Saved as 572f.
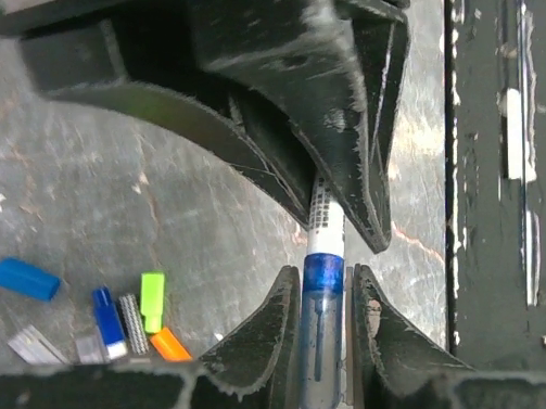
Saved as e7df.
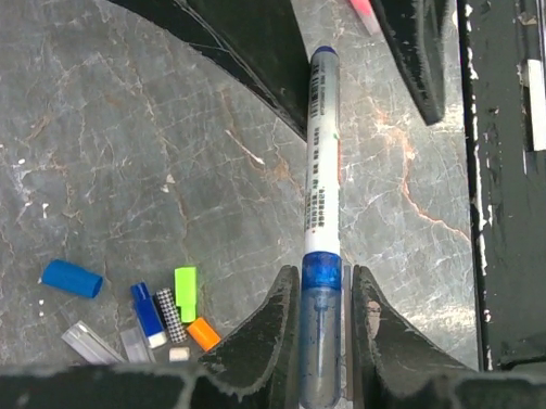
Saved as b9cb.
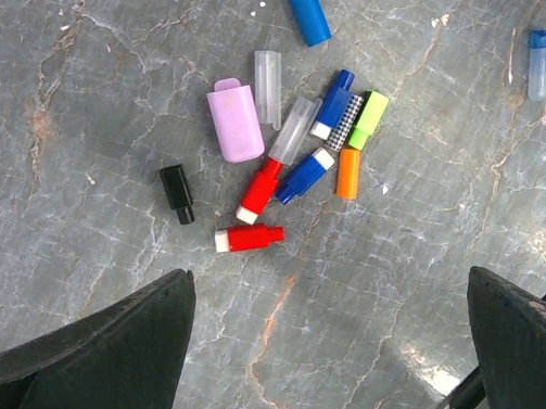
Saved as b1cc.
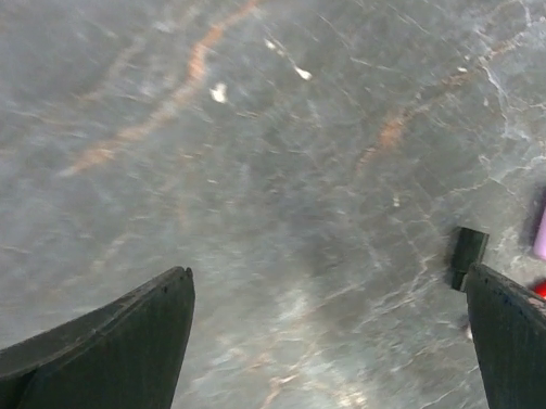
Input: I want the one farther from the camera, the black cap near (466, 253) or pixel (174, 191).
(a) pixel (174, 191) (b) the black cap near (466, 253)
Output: (a) pixel (174, 191)
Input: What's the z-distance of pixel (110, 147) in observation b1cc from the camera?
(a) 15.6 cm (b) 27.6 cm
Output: (b) 27.6 cm
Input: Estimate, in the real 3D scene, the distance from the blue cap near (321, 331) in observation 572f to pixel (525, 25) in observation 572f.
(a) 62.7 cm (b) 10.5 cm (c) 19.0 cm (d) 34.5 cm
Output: (d) 34.5 cm
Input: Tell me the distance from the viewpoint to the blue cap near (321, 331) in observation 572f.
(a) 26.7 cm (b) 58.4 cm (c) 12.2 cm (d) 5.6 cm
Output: (c) 12.2 cm
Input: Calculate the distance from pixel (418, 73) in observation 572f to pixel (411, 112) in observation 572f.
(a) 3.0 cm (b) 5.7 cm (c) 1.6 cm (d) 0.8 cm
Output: (a) 3.0 cm
